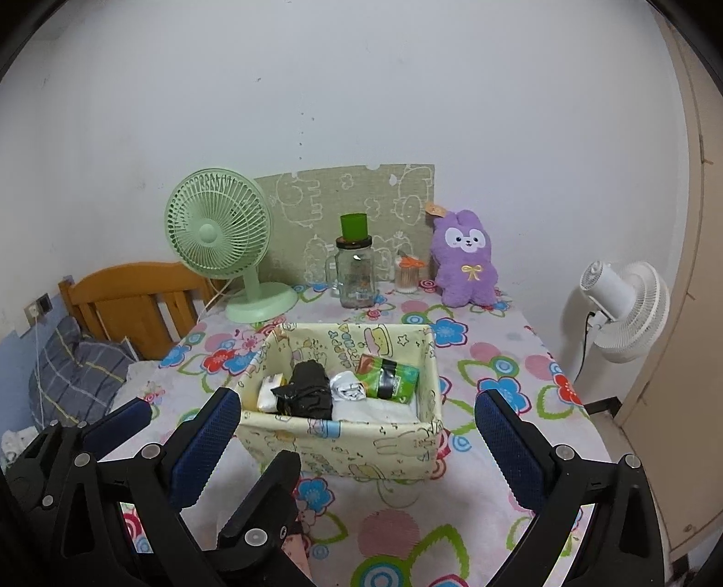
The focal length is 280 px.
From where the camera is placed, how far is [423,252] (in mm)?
676

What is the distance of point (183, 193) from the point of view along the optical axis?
0.406 metres

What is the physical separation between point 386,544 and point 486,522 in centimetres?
9.8

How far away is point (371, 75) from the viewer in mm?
497

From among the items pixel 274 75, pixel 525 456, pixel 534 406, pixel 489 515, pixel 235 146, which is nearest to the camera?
pixel 525 456

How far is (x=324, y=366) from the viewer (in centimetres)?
35.9

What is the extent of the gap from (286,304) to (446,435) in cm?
43.5

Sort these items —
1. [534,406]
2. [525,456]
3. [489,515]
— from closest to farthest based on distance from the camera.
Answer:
[525,456] < [489,515] < [534,406]

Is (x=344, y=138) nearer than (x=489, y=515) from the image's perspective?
No

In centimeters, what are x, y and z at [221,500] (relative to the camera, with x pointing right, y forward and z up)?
(-15.0, 21.6, -22.0)

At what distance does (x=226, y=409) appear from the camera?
0.304ft

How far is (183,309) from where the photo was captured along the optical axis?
2.421ft

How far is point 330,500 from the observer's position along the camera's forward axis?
0.738 ft

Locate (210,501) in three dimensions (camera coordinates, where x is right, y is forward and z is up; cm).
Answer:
(-16.4, 21.2, -22.3)

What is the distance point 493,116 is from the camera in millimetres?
518

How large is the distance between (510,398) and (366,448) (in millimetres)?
228

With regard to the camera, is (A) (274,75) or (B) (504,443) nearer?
(B) (504,443)

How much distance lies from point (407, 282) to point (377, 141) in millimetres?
328

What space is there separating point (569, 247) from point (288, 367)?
2.537 ft

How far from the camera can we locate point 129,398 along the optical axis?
0.441 metres

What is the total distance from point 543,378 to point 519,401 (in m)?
0.069

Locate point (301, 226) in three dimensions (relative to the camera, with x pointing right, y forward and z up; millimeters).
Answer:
(-145, 663, 163)

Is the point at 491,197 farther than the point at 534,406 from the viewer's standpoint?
Yes
